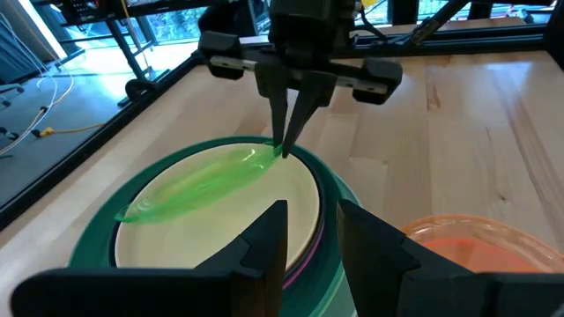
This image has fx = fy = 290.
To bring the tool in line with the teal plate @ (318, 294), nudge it right.
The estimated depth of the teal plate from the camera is 7.6 in.
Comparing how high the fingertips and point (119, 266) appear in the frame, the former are higher.
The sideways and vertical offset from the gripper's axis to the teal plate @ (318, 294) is 0.5 in to the right and 3.7 in down.
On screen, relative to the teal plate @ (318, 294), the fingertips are higher.
